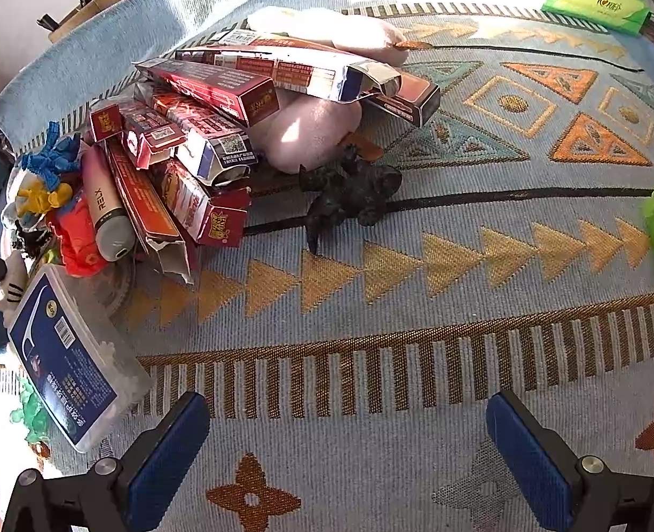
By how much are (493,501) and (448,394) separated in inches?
1.99

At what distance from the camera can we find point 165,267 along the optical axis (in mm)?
123

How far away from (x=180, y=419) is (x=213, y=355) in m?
0.06

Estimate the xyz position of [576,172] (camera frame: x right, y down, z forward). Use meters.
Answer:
(0.132, -0.054, 0.135)

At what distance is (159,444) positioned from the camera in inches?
2.88

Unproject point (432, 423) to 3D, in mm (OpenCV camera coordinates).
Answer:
(40, 60, 112)

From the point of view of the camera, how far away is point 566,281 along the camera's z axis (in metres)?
0.12

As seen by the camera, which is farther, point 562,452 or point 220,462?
point 220,462

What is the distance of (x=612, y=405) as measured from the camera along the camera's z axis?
9.2 cm

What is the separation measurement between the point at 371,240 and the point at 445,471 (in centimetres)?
10.2

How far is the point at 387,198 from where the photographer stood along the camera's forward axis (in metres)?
0.15

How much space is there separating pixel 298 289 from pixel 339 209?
0.04 meters

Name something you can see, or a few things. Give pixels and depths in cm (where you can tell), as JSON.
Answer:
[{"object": "wooden pen holder", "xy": [87, 9]}, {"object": "woven patterned cloth", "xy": [396, 327], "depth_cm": 13.0}, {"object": "green tissue pack", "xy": [597, 1]}]

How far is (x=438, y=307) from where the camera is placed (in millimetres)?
129

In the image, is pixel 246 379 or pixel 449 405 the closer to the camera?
pixel 449 405

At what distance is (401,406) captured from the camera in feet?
0.39

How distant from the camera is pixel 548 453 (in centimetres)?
6.1

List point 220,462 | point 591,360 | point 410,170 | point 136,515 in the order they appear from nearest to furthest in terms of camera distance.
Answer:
1. point 136,515
2. point 591,360
3. point 220,462
4. point 410,170
